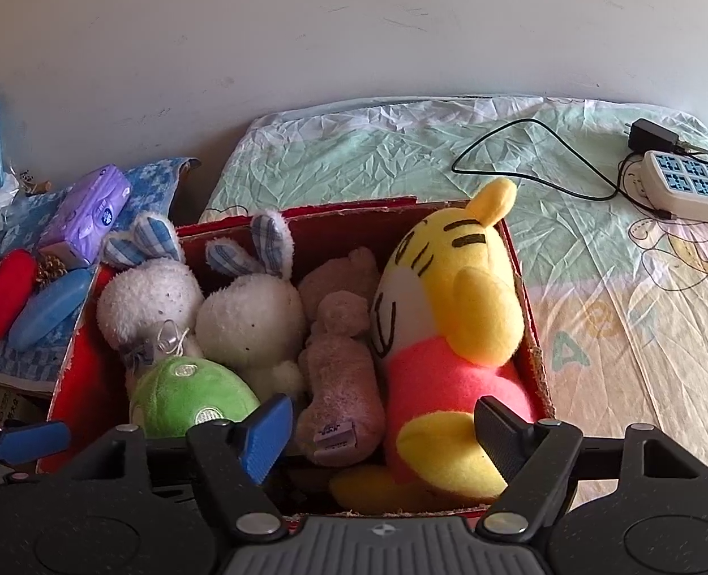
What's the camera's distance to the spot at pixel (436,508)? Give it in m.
0.178 m

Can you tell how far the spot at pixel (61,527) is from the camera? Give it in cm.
4.7 cm

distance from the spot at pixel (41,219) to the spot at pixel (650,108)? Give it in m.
1.109 m

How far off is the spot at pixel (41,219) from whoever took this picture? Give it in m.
0.653 m

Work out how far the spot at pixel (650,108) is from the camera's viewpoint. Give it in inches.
20.2 in

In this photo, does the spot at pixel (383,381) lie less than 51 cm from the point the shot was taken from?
yes

